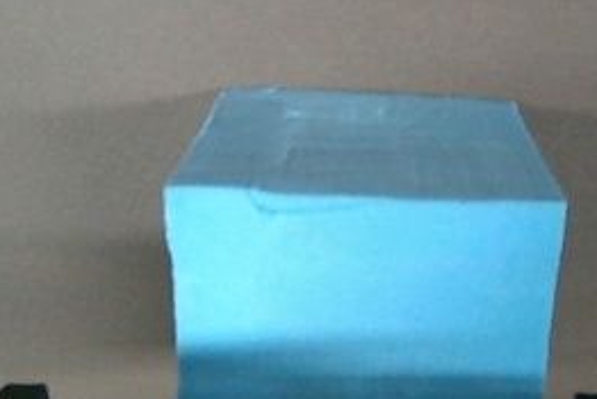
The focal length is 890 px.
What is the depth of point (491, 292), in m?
0.133
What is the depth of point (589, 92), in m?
0.189
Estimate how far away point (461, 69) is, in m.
0.187
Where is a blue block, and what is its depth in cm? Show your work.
Location: (367, 238)
Endpoints: (177, 300), (550, 314)
Apparent size = √((550 − 177)² + (314 − 300)²) = 373 px
True size ≈ 5.7 cm
Depth = focal length × true size / apparent size = 890 × 5.7 / 373 = 13.6 cm
